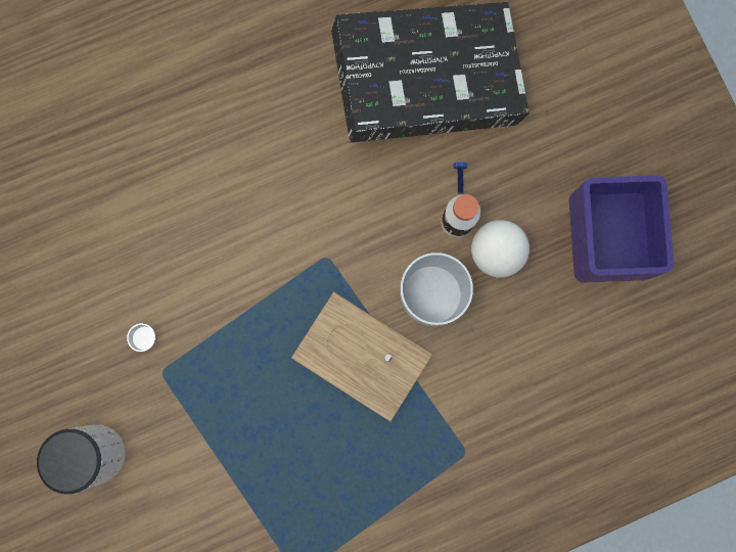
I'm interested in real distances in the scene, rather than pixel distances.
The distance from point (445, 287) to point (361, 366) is 5.9 inches.
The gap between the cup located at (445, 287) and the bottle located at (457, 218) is 1.5 inches.
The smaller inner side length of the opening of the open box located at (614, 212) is 3.5 inches.
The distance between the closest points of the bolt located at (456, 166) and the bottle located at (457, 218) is 0.6 inches.
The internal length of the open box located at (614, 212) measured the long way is 4.2 inches.
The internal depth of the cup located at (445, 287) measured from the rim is 2.9 inches.
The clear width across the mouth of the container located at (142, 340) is 1.3 inches.
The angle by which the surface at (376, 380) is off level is 0°.
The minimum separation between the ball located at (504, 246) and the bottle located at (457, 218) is 0.3 inches.
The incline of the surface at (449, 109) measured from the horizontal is 10°.
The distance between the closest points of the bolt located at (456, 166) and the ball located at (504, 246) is 2.2 inches.
